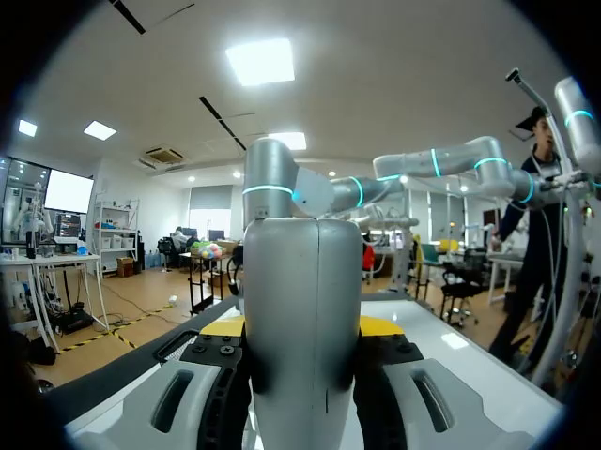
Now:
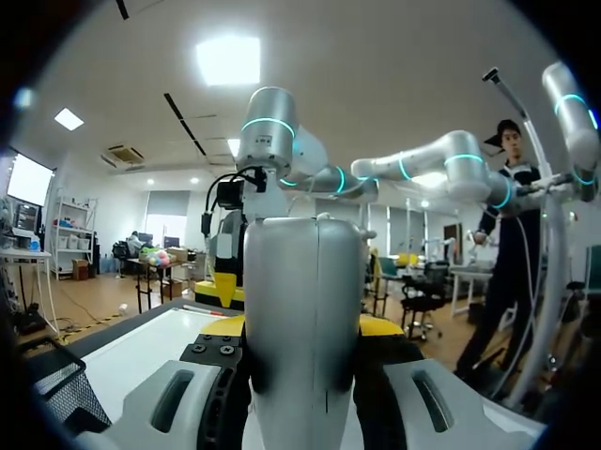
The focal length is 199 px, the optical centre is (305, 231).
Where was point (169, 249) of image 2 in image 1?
[217, 242]
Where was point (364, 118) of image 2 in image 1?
[400, 107]
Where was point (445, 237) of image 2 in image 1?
[484, 223]
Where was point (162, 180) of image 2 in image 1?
[204, 176]
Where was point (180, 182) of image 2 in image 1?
[222, 177]
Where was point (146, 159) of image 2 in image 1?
[186, 158]
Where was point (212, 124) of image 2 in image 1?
[251, 121]
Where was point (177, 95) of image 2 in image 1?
[213, 97]
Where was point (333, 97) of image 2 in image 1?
[368, 88]
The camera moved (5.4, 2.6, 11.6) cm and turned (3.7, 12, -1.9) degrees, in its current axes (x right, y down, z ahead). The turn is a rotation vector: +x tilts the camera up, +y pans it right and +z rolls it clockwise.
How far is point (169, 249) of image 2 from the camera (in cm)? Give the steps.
Same point in image 1: (217, 242)
Lens distortion: too large to triangulate
Depth by eye ≈ 210.6 cm
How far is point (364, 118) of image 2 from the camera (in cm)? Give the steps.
Same point in image 1: (400, 107)
Lens distortion: too large to triangulate
Depth by eye ≈ 214.6 cm
